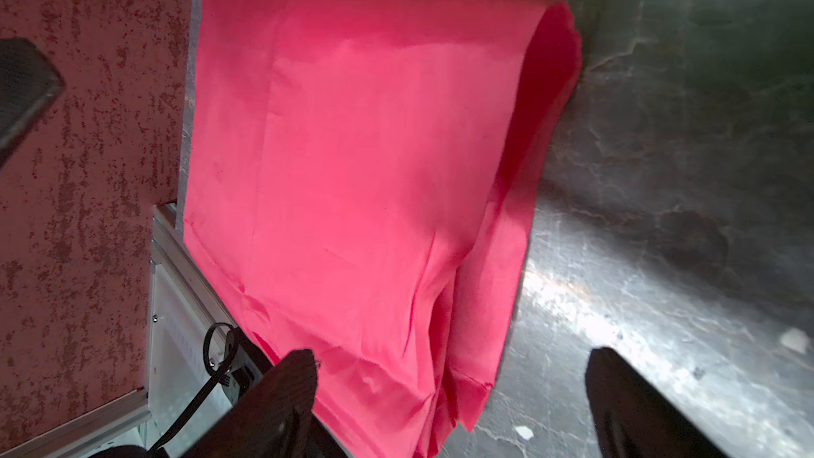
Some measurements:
Relative to my fingertips, how far to the side is the folded pink raincoat @ 360,144? Report lengths in centimeters. Use a full sentence. Answer: For the fingers to line up with the folded pink raincoat @ 360,144, the hand should shift 3.9 cm left.
How far does the arm still need to advance before the fingertips are even with the folded pink raincoat @ 360,144? Report lengths in centimeters. Use a full sentence. Answer: Looking down the gripper's axis, the fingertips are behind the folded pink raincoat @ 360,144 by 7.7 cm.
What's the gripper-frame vertical offset between the gripper's line and the folded pink raincoat @ 360,144? Report lengths in centimeters. Use a full sentence. Answer: Relative to where the jaws point in the wrist view, the folded pink raincoat @ 360,144 is 3.5 cm up.
